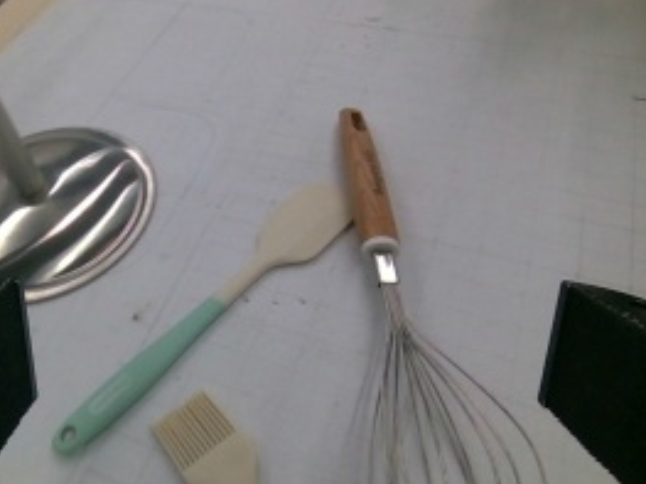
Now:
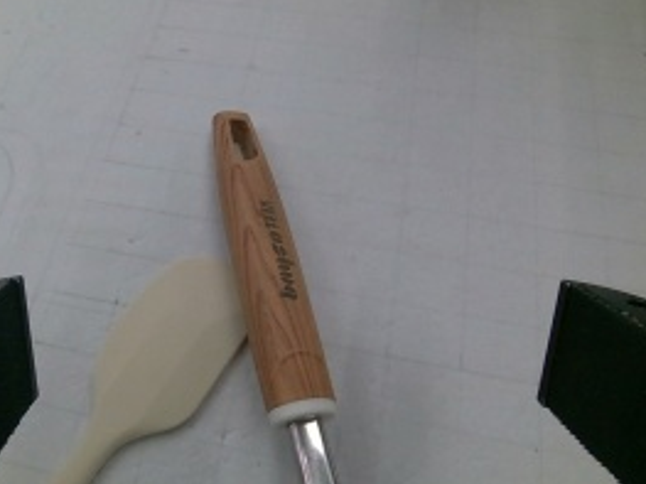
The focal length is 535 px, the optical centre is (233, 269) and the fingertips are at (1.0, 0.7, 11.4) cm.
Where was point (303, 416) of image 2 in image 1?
[382, 246]
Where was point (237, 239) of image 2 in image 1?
[350, 167]
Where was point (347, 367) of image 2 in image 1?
[409, 244]
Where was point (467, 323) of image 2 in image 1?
[487, 230]
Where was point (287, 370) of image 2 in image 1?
[375, 223]
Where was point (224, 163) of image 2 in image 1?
[345, 133]
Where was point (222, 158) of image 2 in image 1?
[344, 131]
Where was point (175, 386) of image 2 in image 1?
[306, 243]
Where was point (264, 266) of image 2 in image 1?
[365, 178]
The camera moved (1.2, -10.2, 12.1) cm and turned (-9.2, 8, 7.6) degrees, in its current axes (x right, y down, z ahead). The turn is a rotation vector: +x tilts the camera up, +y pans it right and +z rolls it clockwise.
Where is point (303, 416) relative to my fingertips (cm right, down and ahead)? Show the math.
Match in image 1: (382, 246)
Lens distortion: small
With the camera's turn undone = (382, 246) rotated by (9.2, -8, -7.6) degrees = (297, 146)
Shift in y = 146 − 416 = -270 px
Pixels from centre = 146 − 269 = -123 px
Depth = (focal length × move down − pixels from centre × move ahead) / shift = (535 × (-10.2) − (-123) × 12.1) / (-270) = (-5457 − (-1488.3)) / (-270) = -3968.7 / (-270) = 14.7 cm
Right of the camera = (x − centre x) × depth / focal length = (303 − 233) × 14.7 / 535 = 1.9 cm
Down from the camera = (y − centre y) × depth / focal length = (416 − 269) × 14.7 / 535 = 4.0 cm
Offset = (right, down, depth) − fingertips = (1.9, 4.0, 14.7) − (1.0, 0.7, 11.4) = (0.9, 3.3, 3.3) cm
Is that point where the fingertips would close? no
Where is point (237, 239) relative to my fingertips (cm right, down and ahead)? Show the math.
Match in image 1: (350, 167)
Lens distortion: small
With the camera's turn undone = (350, 167) rotated by (9.2, -8, -7.6) degrees = (257, 67)
Shift in y = 67 − 239 = -172 px
Pixels from centre = 67 − 269 = -202 px
Depth = (focal length × move down − pixels from centre × move ahead) / shift = (535 × (-10.2) − (-202) × 12.1) / (-172) = (-5457 − (-2444.2)) / (-172) = -3012.8 / (-172) = 17.5 cm
Right of the camera = (x − centre x) × depth / focal length = (237 − 233) × 17.5 / 535 = 0.1 cm
Down from the camera = (y − centre y) × depth / focal length = (239 − 269) × 17.5 / 535 = -1.0 cm
Offset = (right, down, depth) − fingertips = (0.1, -1.0, 17.5) − (1.0, 0.7, 11.4) = (-0.9, -1.7, 6.1) cm
Is that point where the fingertips would close? no
